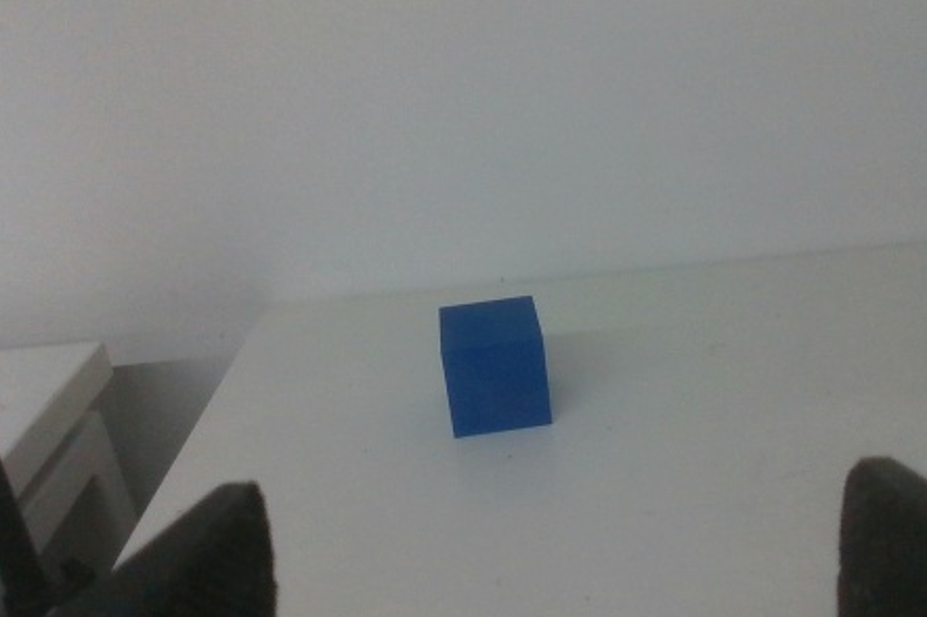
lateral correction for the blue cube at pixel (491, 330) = left
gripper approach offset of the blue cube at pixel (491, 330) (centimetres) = 34.3
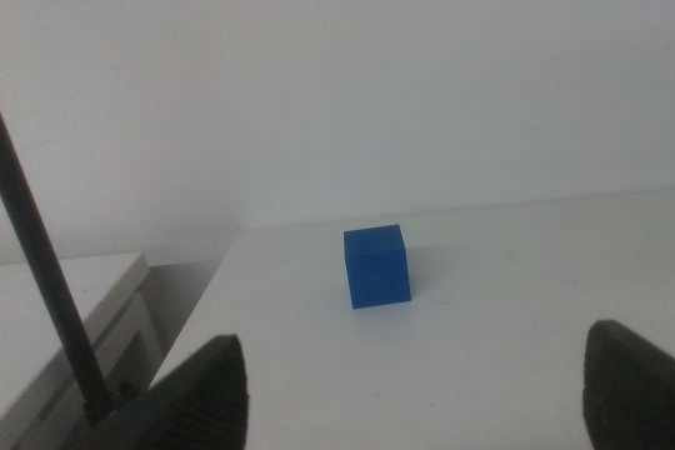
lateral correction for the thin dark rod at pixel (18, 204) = left
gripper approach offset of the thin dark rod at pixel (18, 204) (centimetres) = 27.0
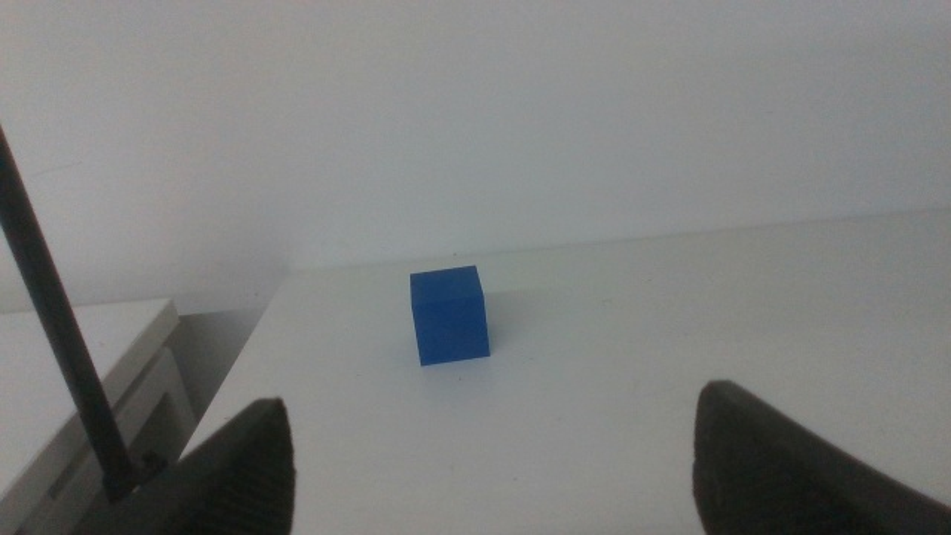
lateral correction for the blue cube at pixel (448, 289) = left
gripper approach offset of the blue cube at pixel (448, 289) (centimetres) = 34.9
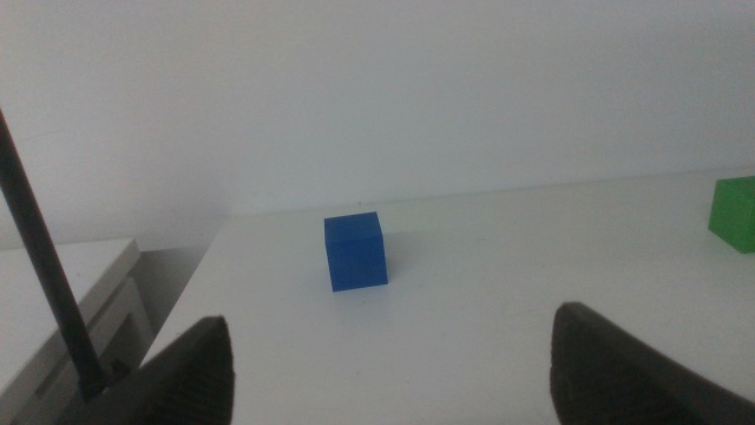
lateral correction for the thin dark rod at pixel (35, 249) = left
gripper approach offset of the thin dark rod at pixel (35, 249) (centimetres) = 27.8
